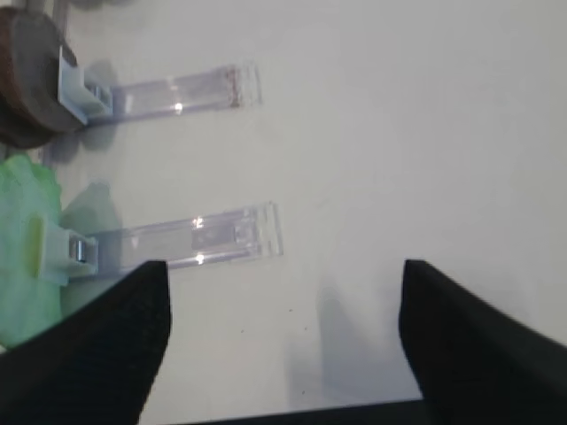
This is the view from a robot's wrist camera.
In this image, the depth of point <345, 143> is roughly 32 cm.
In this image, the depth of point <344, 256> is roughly 29 cm.
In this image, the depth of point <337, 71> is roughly 35 cm.
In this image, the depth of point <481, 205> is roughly 30 cm.
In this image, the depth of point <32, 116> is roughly 28 cm.
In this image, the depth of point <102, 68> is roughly 37 cm.
